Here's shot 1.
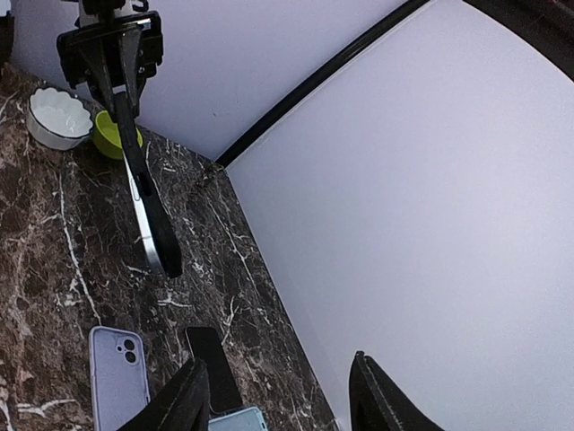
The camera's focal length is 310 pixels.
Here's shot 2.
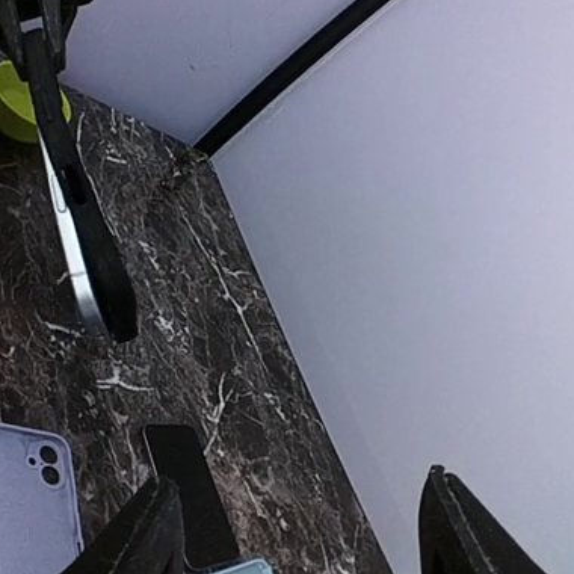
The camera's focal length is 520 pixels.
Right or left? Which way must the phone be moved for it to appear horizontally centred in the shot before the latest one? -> right
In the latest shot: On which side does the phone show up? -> left
